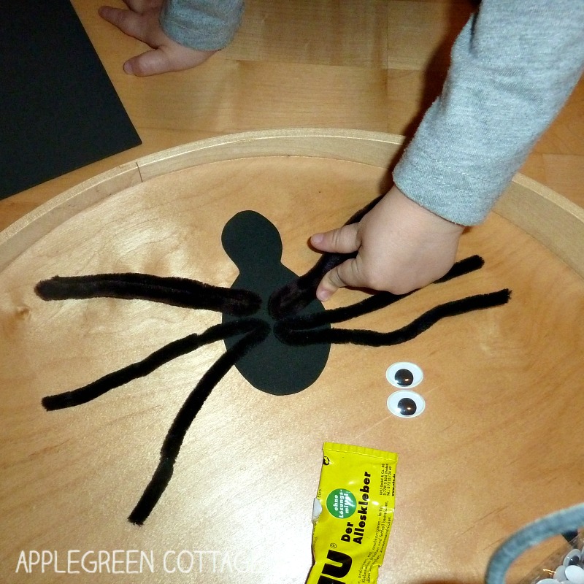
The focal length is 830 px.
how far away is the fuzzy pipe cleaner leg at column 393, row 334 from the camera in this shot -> about 45.7 centimeters
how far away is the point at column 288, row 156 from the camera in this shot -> about 49.8 centimeters
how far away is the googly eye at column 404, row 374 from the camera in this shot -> about 44.6 centimeters
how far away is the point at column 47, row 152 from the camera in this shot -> about 48.7 centimeters
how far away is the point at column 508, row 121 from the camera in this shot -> about 39.1 centimeters
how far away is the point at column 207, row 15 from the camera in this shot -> about 50.5 centimeters
